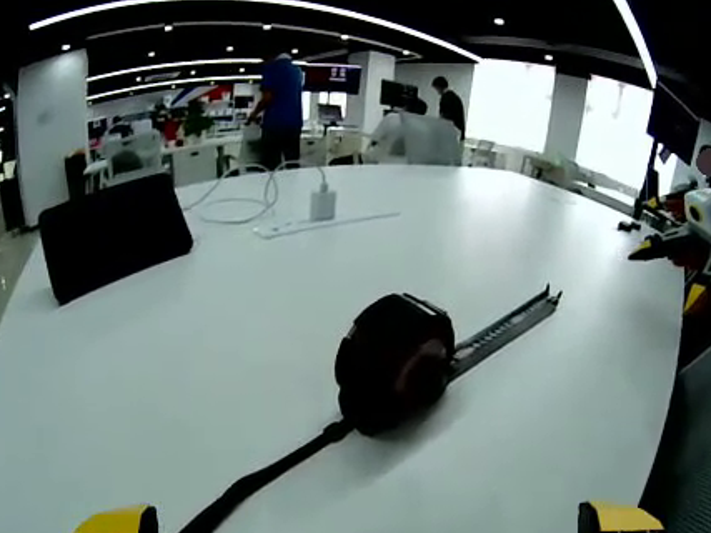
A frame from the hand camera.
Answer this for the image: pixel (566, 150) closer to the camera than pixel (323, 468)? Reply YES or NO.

NO

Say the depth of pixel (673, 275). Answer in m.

0.659 m

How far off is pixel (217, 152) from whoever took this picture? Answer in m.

3.124 m

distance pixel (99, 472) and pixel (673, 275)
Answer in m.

1.138 m

